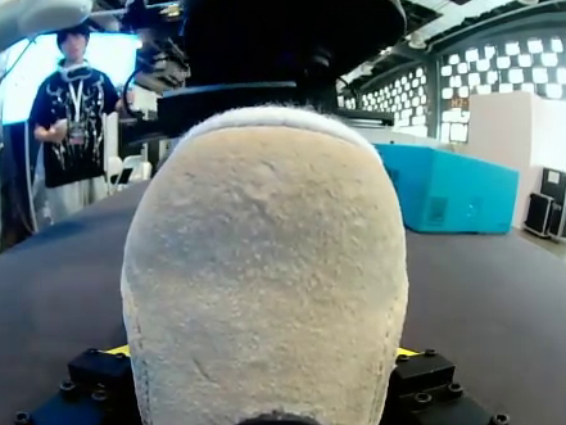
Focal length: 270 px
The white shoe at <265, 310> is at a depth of 0.048 meters.
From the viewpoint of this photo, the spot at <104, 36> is 1.357 meters away.
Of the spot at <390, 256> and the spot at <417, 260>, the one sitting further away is the spot at <417, 260>.
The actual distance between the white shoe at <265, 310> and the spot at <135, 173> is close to 4.246 meters.
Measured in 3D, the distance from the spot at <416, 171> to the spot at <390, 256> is 0.420 meters.
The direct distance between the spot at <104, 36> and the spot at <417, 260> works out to 2.272 meters.
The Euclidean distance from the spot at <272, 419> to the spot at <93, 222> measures 0.462 meters.
